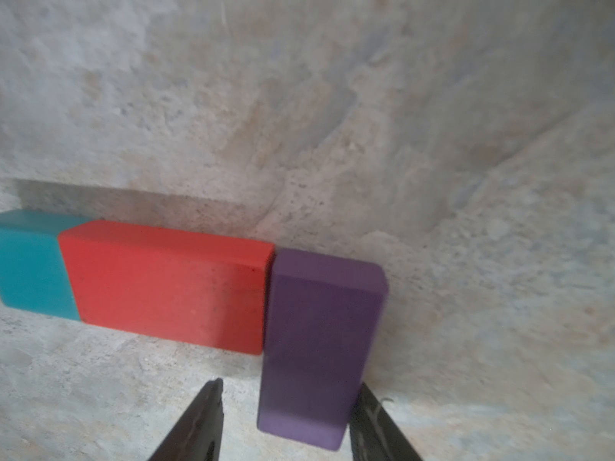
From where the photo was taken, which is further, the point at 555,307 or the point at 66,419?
the point at 66,419

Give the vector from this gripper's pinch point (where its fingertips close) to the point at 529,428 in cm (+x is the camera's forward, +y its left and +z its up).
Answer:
(0.3, -8.5, -1.0)

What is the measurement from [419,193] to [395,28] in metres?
0.04

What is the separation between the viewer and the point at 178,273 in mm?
68

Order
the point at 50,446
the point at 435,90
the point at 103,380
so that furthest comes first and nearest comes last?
the point at 50,446 > the point at 103,380 > the point at 435,90

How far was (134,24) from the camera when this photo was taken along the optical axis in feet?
0.21

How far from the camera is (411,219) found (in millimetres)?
75

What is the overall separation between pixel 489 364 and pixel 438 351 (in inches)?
0.64

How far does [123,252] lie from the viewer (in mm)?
67

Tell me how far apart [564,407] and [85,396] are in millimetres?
201

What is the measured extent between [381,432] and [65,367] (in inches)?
5.69

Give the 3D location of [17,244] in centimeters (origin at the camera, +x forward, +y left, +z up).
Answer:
(6.9, 8.7, -0.4)

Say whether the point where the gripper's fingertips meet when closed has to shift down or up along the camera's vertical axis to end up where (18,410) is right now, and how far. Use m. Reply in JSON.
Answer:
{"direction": "down", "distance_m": 0.042}

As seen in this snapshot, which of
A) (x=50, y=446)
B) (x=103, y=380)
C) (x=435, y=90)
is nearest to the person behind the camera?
(x=435, y=90)

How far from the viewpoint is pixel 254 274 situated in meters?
0.07

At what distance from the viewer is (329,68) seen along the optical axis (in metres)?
0.07

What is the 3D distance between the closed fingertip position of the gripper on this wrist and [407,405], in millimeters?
46

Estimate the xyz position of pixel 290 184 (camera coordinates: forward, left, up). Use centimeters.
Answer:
(7.5, 0.5, 1.2)

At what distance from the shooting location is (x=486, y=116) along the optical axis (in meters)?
0.07

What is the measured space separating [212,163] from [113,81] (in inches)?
1.33

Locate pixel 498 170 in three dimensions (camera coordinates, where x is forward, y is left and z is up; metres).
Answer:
(0.069, -0.047, 0.014)

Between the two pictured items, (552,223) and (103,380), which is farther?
(103,380)

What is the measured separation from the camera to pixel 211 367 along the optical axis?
102 millimetres

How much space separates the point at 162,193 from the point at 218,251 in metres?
0.03

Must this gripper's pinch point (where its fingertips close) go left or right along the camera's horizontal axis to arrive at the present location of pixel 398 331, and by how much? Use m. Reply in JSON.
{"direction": "right", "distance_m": 0.038}

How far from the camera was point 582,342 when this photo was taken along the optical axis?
8.2 cm
